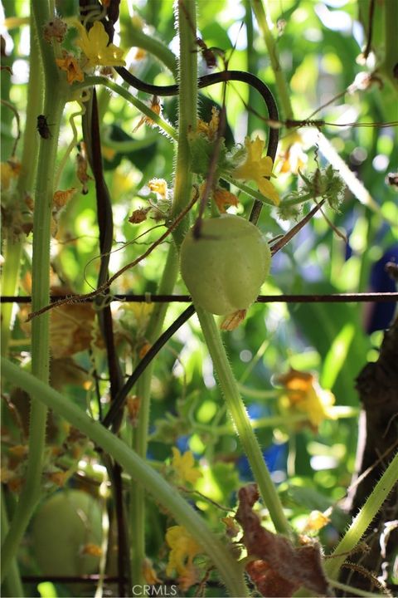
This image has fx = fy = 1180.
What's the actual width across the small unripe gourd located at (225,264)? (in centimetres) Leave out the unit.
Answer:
5.1
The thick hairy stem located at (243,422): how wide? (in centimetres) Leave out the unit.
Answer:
0.9
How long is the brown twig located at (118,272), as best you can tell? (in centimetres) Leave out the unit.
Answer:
12.1
